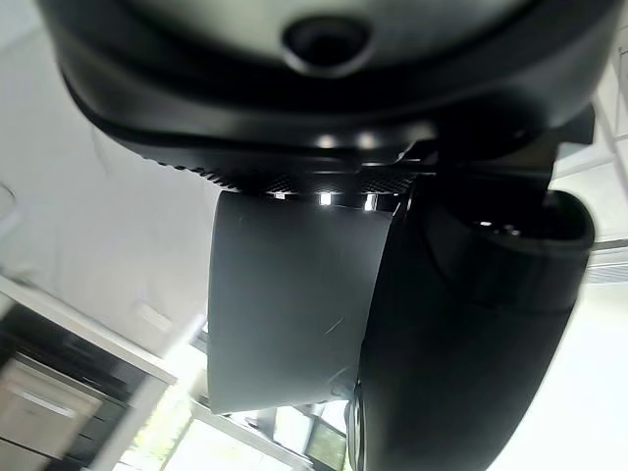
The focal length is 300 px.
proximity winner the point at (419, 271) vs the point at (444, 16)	point at (444, 16)
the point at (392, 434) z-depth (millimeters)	82
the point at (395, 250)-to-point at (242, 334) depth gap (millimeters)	25
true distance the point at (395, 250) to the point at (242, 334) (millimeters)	59
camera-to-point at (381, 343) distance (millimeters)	84
